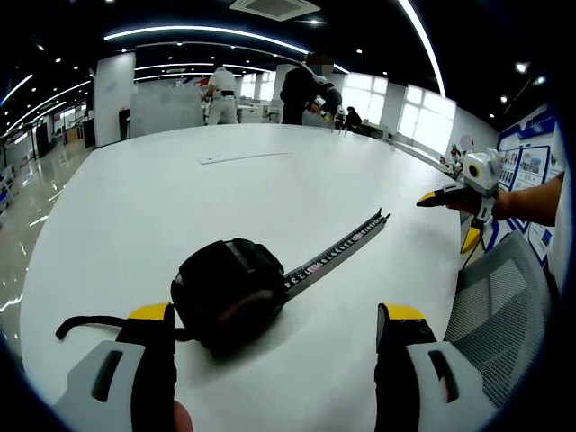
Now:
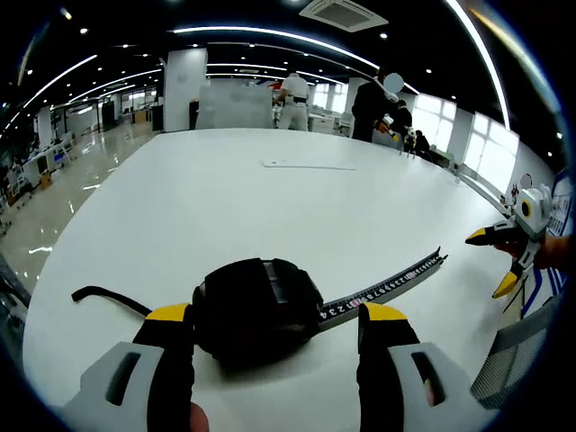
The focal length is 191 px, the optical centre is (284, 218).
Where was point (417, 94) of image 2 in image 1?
[346, 74]
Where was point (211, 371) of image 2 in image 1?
[206, 362]
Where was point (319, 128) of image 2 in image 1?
[249, 118]
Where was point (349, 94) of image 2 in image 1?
[277, 81]
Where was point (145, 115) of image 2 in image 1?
[76, 133]
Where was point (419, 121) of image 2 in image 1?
[350, 98]
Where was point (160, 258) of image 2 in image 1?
[126, 271]
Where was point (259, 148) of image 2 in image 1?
[194, 147]
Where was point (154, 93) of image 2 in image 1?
[84, 107]
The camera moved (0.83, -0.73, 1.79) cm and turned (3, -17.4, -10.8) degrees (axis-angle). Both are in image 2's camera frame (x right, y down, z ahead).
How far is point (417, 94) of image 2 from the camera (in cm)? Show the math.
Same point in image 1: (346, 74)
Lens distortion: too large to triangulate
Estimated depth ~ 379.8 cm
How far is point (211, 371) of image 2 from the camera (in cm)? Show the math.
Same point in image 1: (206, 362)
Lens distortion: too large to triangulate
Estimated depth ~ 10.6 cm
